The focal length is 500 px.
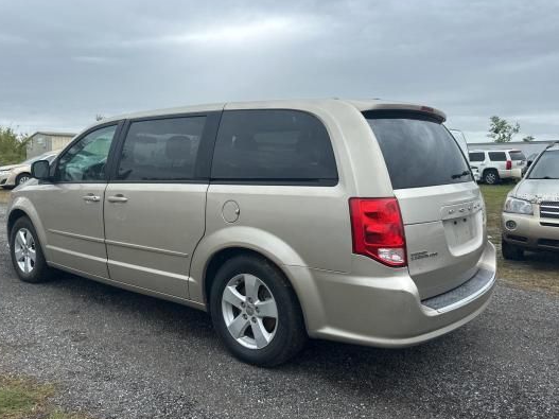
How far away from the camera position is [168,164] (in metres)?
3.93

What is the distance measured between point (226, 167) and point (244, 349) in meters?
1.28

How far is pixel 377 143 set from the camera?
3.11m

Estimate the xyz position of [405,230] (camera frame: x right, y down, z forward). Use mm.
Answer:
(730, 123, 2955)

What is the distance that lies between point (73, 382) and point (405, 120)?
2775 millimetres

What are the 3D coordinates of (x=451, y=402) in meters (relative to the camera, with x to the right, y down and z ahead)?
(1.02, 1.14, 3.03)

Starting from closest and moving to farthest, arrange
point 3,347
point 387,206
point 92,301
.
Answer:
point 387,206 < point 3,347 < point 92,301

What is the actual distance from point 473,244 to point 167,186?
228 cm

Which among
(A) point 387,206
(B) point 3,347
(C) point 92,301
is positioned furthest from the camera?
(C) point 92,301

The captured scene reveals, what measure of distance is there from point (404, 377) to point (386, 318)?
69 cm

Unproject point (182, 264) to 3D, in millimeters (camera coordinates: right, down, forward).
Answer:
(-721, 411, 3732)

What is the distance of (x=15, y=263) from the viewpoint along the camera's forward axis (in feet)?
18.1

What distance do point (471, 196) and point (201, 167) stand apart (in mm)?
1965

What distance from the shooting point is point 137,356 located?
3.55 m

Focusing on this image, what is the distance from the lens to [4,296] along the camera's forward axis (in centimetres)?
485

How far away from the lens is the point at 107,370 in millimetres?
3319

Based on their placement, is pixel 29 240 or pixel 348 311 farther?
pixel 29 240

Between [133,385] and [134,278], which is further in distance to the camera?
[134,278]

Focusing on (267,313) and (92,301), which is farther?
(92,301)

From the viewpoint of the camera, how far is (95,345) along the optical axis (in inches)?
147

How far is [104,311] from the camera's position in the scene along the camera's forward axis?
14.8 ft

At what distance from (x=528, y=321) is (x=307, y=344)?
219 centimetres

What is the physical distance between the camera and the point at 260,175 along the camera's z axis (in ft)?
11.1
